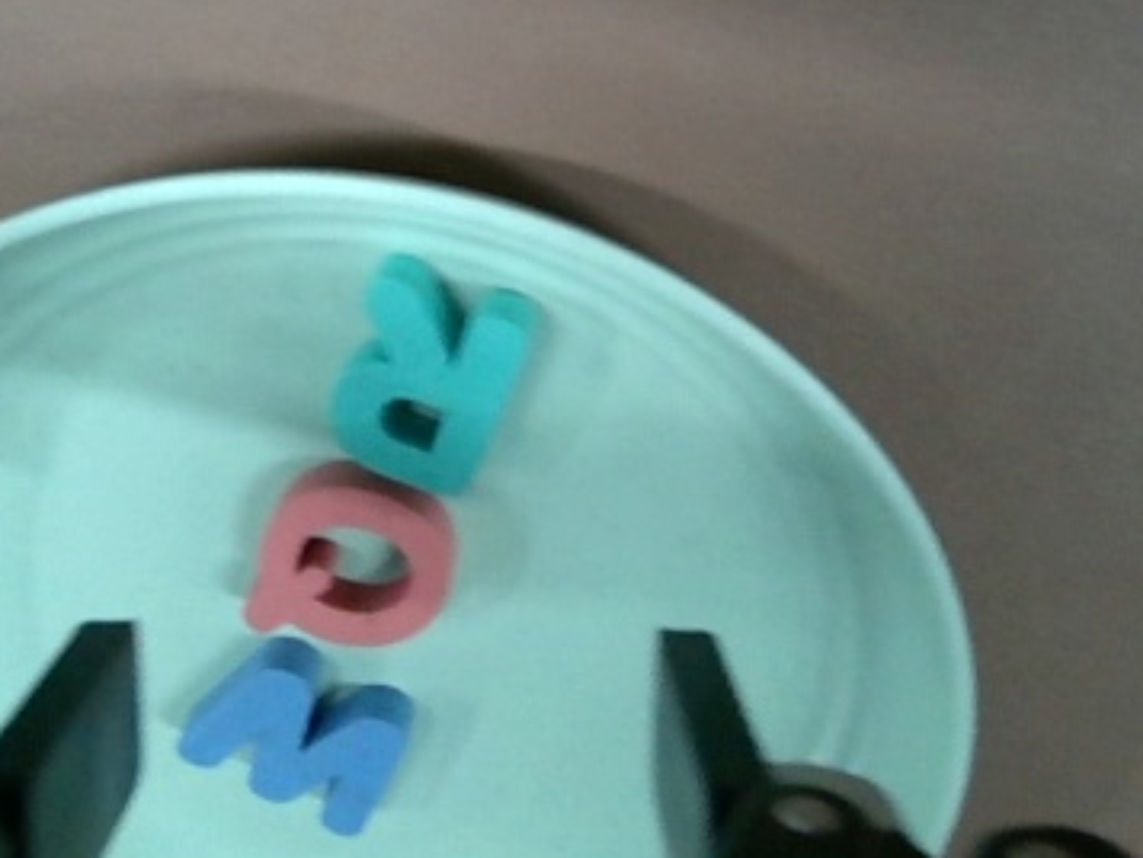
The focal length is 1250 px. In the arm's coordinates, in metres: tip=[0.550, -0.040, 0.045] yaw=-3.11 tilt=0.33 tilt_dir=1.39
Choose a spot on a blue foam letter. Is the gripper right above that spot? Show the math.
Blue foam letter: at (424, 395)
Going straight down, the gripper lands at: (428, 528)
Error right in the picture ≈ 0.001 m
Error up in the picture ≈ 0.026 m
Picture right, in the arm's axes = (cos(yaw), sin(yaw)) = (cos(-3.11), sin(-3.11)) = (-1.000, -0.032)
Picture up, in the arm's axes = (-sin(yaw), cos(yaw)) = (0.032, -1.000)
Move = error right * picture right + error up * picture up = 0.001 * (-1.000, -0.032) + 0.026 * (0.032, -1.000) = (0.000, -0.026) m
Target = tip + move = (0.550, -0.040) + (0.000, -0.026) = (0.550, -0.066) m
Distance to move = sqrt(0.000^2 + (-0.026)^2) = 0.026 m
Lined up (within 0.02 m)? 0.026 >= 0.02, so no
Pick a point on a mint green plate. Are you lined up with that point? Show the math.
Mint green plate: at (56, 430)
Going straight down, the gripper lands at: (428, 528)
Error right in the picture ≈ -0.063 m
Error up in the picture ≈ 0.013 m
Picture right, in the arm's axes = (cos(yaw), sin(yaw)) = (cos(-3.11), sin(-3.11)) = (-1.000, -0.032)
Picture up, in the arm's axes = (-sin(yaw), cos(yaw)) = (0.032, -1.000)
Move = error right * picture right + error up * picture up = -0.063 * (-1.000, -0.032) + 0.013 * (0.032, -1.000) = (0.063, -0.011) m
Target = tip + move = (0.550, -0.040) + (0.063, -0.011) = (0.613, -0.051) m
Distance to move = sqrt(0.063^2 + (-0.011)^2) = 0.064 m
Lined up (within 0.02 m)? 0.064 >= 0.02, so no
